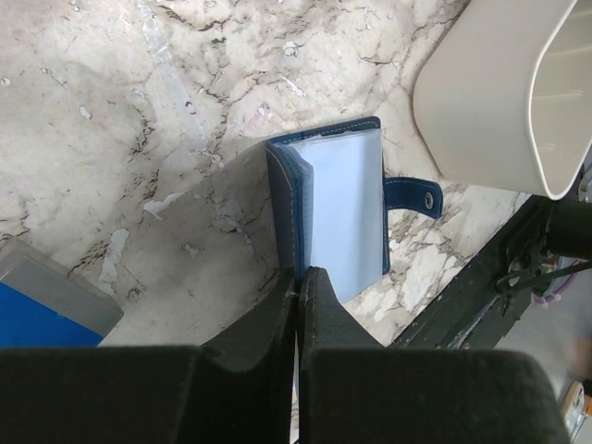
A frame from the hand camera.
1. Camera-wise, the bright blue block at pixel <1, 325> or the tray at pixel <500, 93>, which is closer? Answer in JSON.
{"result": "bright blue block"}
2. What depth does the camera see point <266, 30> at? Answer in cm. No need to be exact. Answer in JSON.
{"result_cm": 19}
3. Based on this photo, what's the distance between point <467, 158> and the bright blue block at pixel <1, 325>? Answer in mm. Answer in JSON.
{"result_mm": 245}
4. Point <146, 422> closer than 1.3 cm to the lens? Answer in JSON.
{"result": false}
